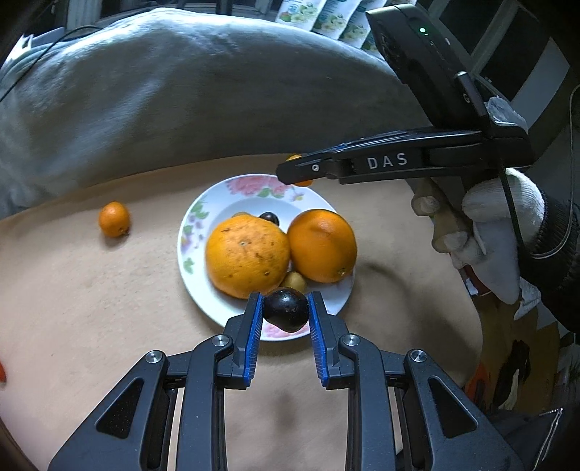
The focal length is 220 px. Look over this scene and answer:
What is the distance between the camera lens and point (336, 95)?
0.23 m

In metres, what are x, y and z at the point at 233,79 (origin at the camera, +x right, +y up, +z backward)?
(-0.050, 0.155, -0.169)

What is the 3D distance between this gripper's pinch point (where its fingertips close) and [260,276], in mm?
42

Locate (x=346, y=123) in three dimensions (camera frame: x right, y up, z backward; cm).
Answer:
(8.9, 17.1, -28.5)

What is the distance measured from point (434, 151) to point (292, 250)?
0.14m

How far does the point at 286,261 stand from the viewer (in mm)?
182

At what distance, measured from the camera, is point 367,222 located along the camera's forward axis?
30.2 cm

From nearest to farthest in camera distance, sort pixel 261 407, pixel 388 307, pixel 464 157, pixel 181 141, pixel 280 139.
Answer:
pixel 464 157 < pixel 261 407 < pixel 181 141 < pixel 388 307 < pixel 280 139

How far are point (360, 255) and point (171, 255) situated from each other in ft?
0.72

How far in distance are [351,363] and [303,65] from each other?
0.26 meters

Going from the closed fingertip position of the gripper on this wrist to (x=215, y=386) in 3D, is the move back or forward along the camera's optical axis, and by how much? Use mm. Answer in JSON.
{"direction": "back", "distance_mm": 76}

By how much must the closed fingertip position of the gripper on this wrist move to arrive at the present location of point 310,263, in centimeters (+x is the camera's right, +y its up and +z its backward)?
(2.1, 1.6, -5.5)

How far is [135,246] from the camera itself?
7.64 inches

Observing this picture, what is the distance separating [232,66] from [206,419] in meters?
0.24

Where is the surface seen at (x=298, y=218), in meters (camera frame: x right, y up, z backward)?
(0.013, 0.020, -0.203)

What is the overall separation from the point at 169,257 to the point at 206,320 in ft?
0.24

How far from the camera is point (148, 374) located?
0.05m

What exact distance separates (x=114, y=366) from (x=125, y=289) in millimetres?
78

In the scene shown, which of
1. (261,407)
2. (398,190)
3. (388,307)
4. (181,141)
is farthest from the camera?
(398,190)

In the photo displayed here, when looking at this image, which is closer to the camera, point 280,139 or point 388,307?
point 388,307

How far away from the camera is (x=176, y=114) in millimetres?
170

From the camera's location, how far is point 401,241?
1.003 ft

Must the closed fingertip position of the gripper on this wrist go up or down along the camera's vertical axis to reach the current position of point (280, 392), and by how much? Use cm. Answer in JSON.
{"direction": "down", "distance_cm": 10.3}

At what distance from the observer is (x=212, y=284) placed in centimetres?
18.5

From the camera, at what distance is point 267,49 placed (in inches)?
6.05

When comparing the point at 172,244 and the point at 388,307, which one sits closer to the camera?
the point at 172,244

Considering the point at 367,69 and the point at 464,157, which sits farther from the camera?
the point at 367,69
